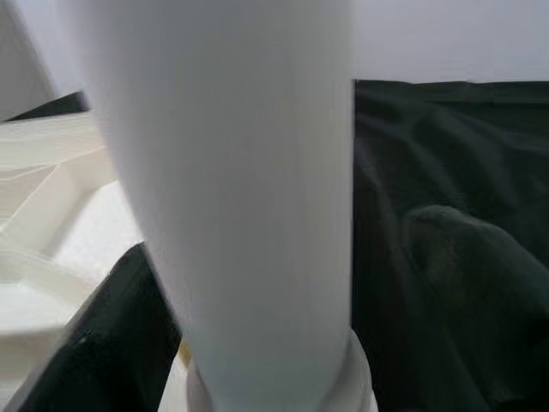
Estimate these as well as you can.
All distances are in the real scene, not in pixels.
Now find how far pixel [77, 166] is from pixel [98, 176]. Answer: about 0.02 m
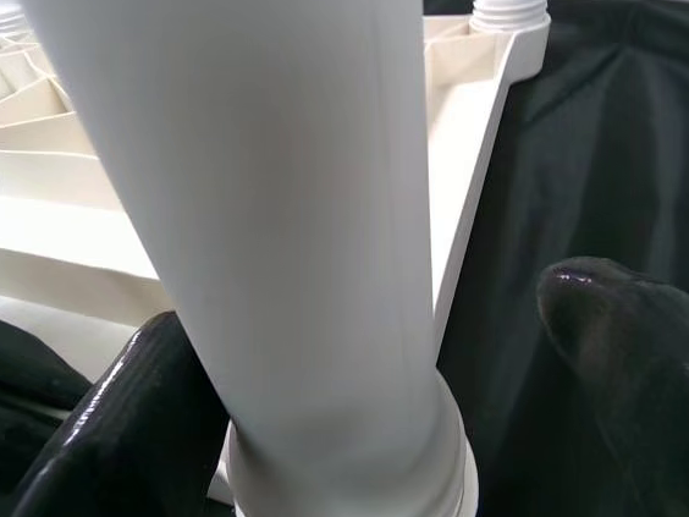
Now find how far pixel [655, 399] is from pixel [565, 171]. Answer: about 0.27 m
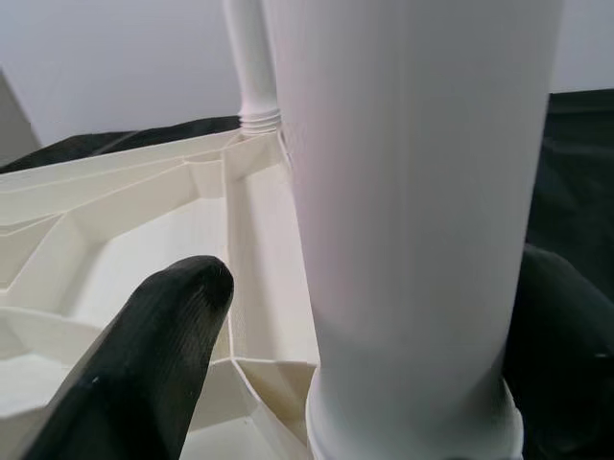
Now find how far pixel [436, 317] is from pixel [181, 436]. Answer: about 0.05 m
